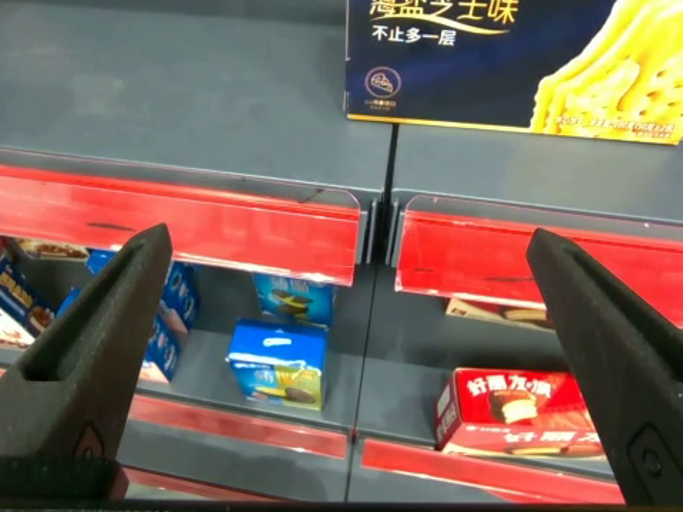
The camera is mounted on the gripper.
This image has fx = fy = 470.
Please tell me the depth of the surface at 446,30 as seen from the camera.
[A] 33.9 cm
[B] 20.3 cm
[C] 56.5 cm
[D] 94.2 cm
B
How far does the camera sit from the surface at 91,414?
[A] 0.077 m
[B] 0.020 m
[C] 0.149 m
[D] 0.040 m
A
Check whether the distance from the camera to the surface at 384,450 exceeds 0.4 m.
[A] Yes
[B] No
A
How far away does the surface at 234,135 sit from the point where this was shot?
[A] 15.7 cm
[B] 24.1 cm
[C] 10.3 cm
B
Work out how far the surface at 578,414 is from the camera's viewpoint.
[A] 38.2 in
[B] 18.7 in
B
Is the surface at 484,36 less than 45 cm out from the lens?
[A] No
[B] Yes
B
